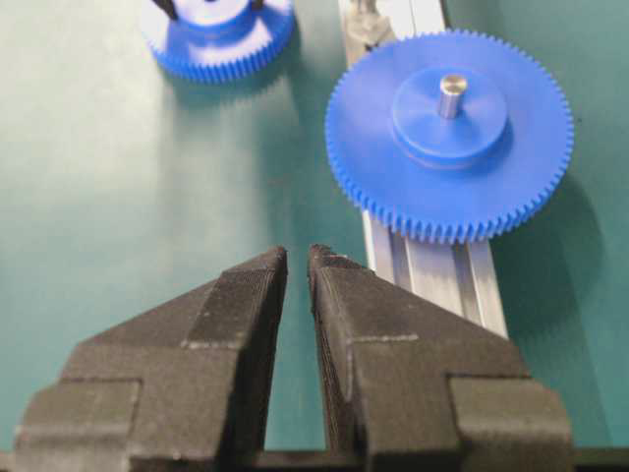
(1) Judging by depth only, is the point at 490,290 nearer to the viewer than the point at 616,35? (yes/no)
Solution: Yes.
(2) checking depth order, the point at 398,137 or the point at 562,67 nearer the camera?
Solution: The point at 398,137.
(3) Can you tell how far the point at 619,211 is from the camera?
Solution: 34.5 cm.
(4) camera to the point at 152,51 distance pls
Solution: 41.5 cm.
(5) Please compute the straight-line distance between the point at 398,137 and the point at 101,251.
Solution: 17.8 cm.
(6) Looking at this photo, what's the depth of the point at 101,251?
Solution: 36.2 cm.
(7) I'd like to know the distance between the point at 616,35 and the point at 619,211.
Solution: 12.5 cm.
